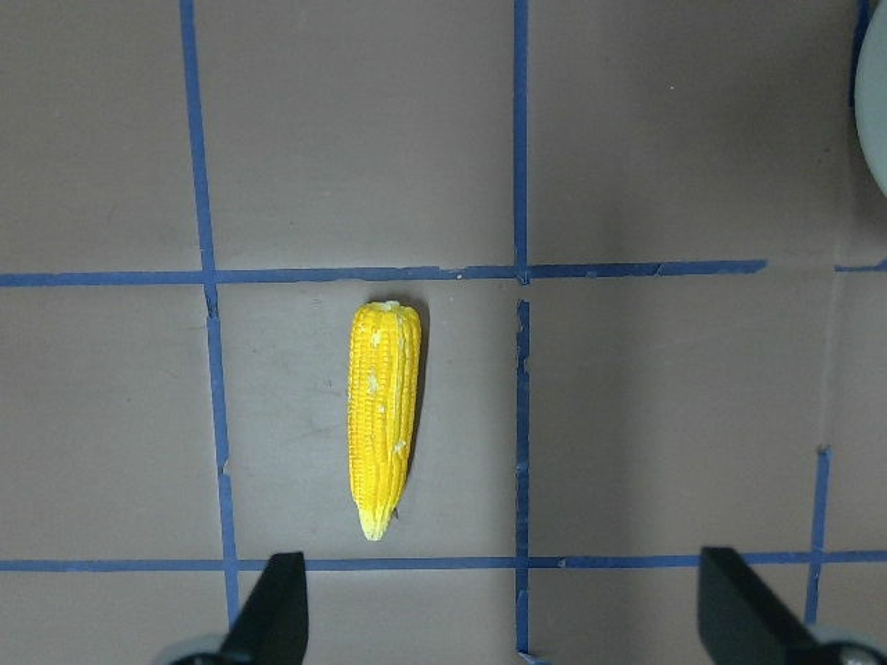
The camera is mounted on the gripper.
How far off is the corn at (385, 331) from whoever took this picture? 18.2in
For the gripper to line up with the corn at (385, 331), what vertical move in the gripper frame is needed? 1.1in up
How far does the corn at (385, 331) sit to either side of the jaws? 2.2in left
